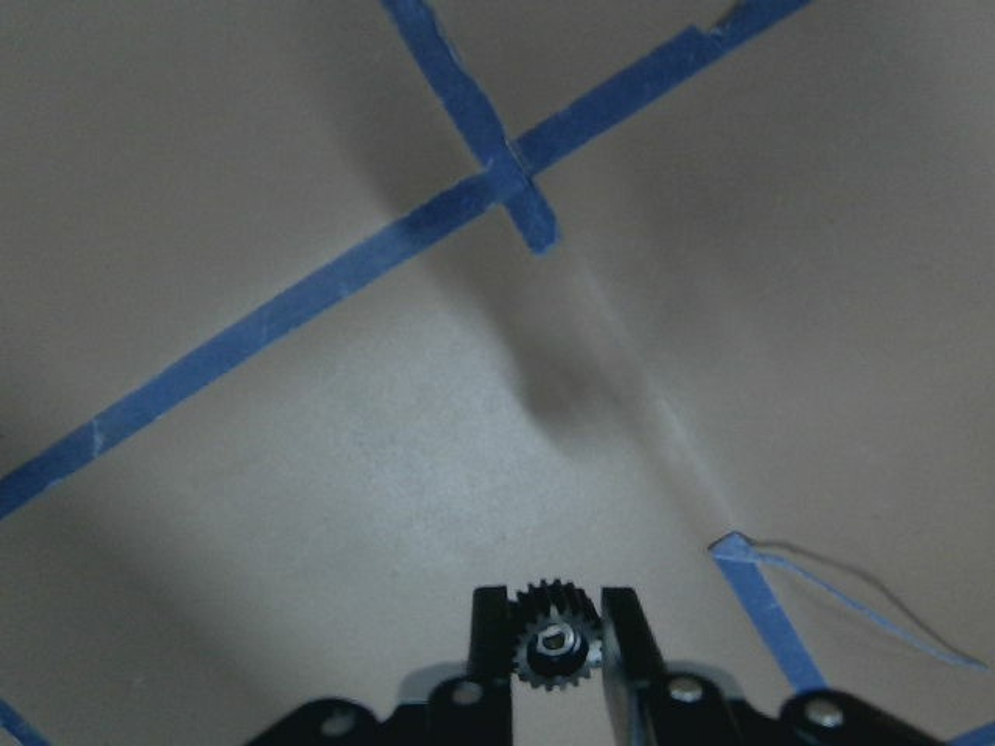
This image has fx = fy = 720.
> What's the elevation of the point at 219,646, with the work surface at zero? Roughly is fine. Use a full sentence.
Measured up from the work surface, the point at 219,646 is at 0mm.
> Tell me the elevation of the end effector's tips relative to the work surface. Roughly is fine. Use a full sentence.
The fingertips are 55mm off the work surface.
